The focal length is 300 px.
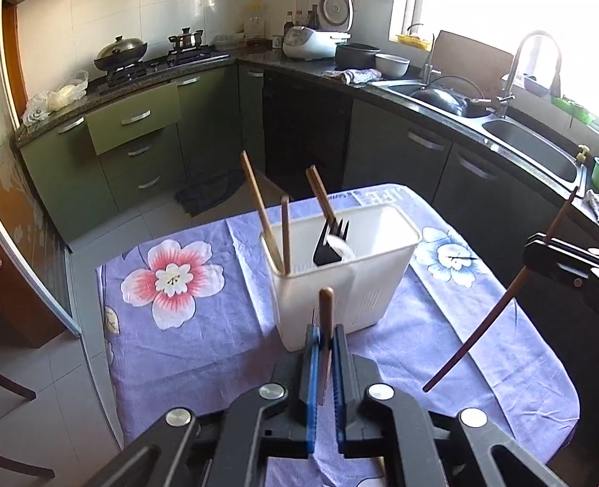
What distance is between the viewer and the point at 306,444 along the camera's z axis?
0.063 meters

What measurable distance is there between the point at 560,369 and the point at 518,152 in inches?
23.84

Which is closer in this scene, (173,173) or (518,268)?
(518,268)

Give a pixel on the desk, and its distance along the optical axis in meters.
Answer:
[211, 331], 0.363 meters

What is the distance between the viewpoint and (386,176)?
3.298ft

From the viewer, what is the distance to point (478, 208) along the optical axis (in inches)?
29.21

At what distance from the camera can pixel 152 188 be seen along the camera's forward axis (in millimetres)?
1591

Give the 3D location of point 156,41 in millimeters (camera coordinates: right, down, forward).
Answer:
(-972, -1340, 1458)

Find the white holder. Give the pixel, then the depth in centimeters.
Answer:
(375,293), 30.3 centimeters

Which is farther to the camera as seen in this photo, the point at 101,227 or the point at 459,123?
the point at 101,227

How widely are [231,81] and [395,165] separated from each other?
3.629 ft

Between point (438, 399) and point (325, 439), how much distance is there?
5.73 inches

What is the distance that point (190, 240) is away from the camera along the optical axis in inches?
18.98

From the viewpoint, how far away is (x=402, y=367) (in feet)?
1.078

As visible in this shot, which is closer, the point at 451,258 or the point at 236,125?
the point at 451,258

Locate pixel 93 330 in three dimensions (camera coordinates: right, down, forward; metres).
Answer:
(-0.971, 0.380, 1.092)

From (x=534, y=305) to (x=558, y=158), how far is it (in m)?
0.569

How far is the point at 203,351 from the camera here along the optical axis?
34.3cm

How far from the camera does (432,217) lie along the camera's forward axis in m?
0.538
